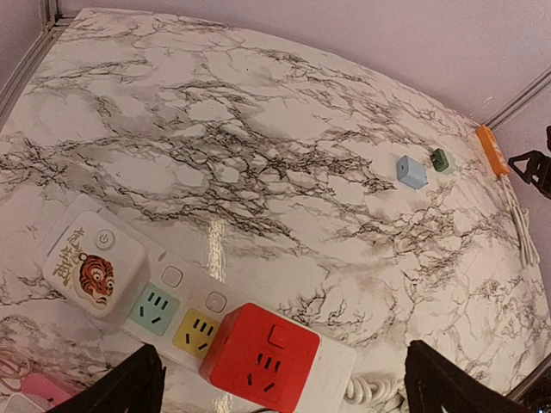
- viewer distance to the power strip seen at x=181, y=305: 22 cm
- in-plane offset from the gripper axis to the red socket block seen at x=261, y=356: left: 1 cm; down: 6 cm
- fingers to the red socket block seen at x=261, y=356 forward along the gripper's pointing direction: 5 cm
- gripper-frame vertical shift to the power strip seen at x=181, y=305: down: 7 cm
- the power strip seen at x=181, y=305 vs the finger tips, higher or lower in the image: higher
